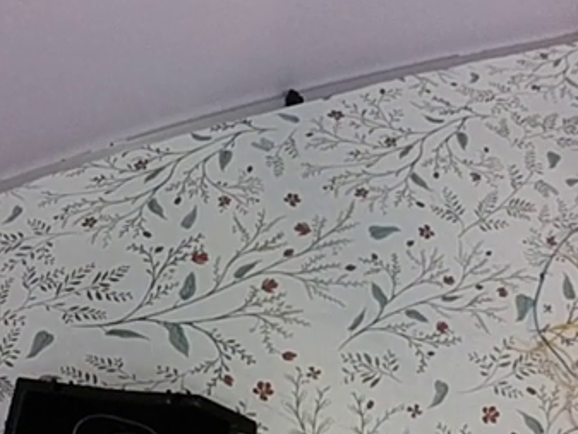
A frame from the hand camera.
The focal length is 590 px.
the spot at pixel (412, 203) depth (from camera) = 61.3 centimeters
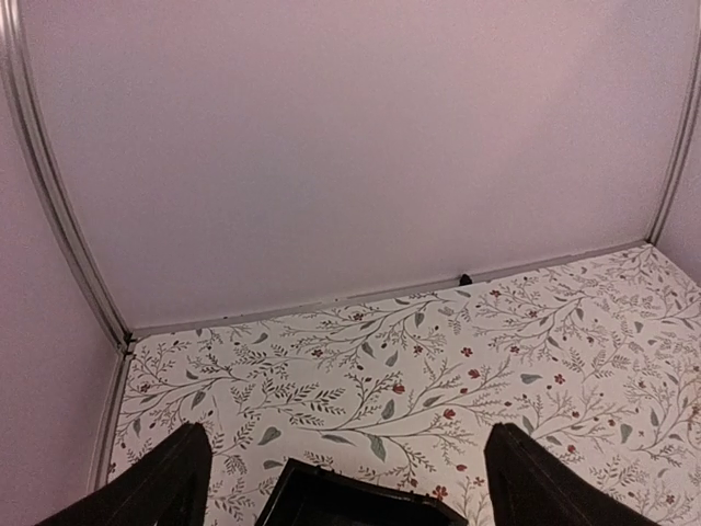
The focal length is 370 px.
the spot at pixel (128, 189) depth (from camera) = 44.8 centimeters
